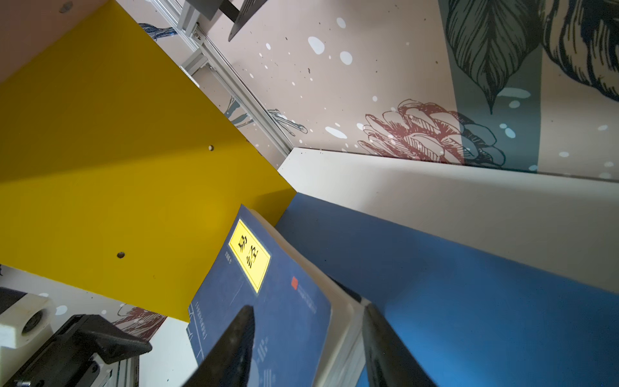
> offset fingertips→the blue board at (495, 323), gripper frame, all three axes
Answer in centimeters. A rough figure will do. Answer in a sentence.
For the tool tip to get to the blue board at (495, 323), move it 11cm to the right, 3cm down and 2cm forward.
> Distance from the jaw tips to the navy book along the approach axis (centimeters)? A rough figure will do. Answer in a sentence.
Depth-wise, along the approach, the navy book lies in front of the fingers by 8cm.
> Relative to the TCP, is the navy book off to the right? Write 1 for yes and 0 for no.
0
